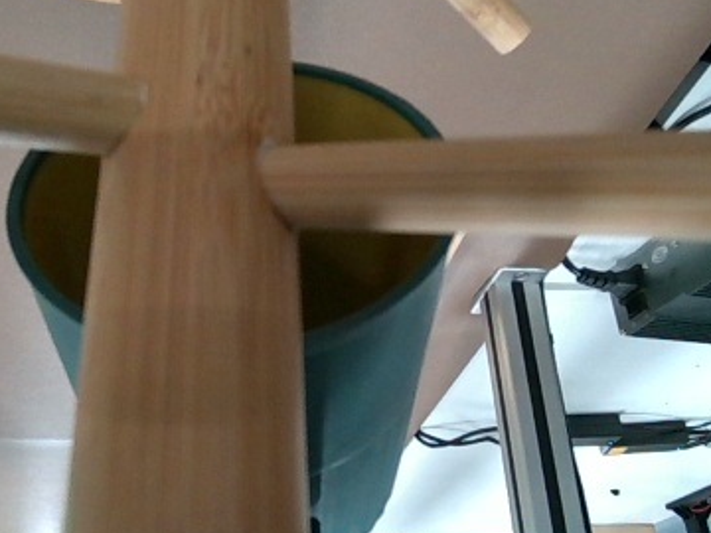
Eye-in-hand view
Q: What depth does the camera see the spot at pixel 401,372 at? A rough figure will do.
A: 13 cm
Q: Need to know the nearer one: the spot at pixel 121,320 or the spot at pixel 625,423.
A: The spot at pixel 121,320
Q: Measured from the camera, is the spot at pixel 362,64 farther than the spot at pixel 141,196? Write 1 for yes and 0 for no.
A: 1
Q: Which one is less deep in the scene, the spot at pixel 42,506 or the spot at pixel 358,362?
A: The spot at pixel 358,362
